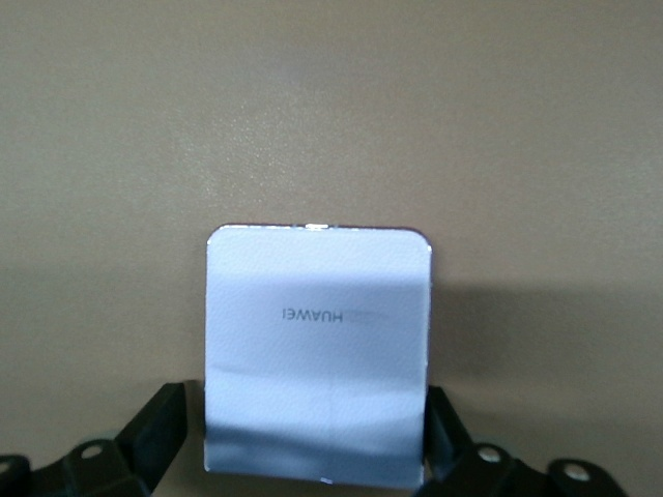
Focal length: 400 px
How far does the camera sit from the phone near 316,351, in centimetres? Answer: about 13.0 cm
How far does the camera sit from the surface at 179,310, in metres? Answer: about 0.150 m
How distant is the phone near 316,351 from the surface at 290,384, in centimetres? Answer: about 1.4 cm
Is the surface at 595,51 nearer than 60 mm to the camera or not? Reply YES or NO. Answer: NO
